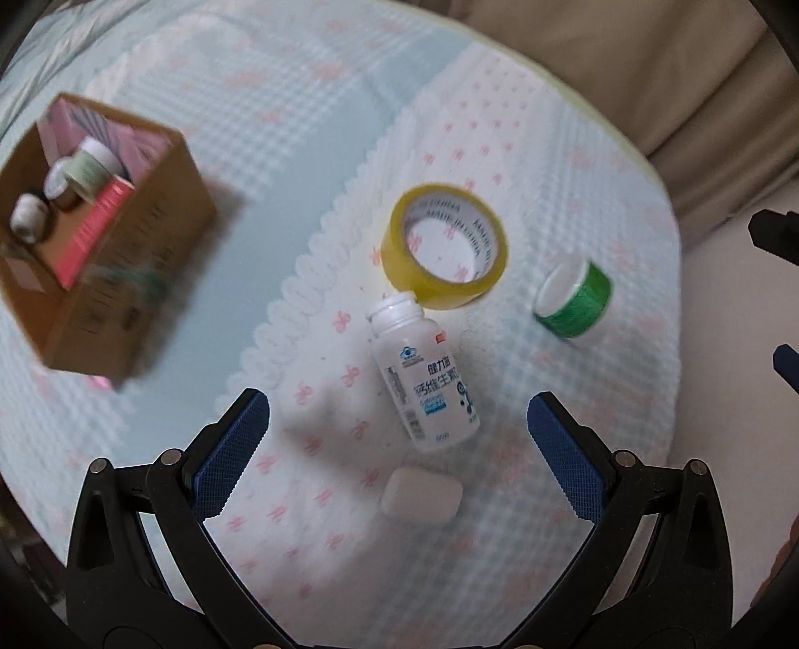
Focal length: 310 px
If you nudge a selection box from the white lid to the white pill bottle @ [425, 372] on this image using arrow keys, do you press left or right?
left
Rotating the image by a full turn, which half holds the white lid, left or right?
right
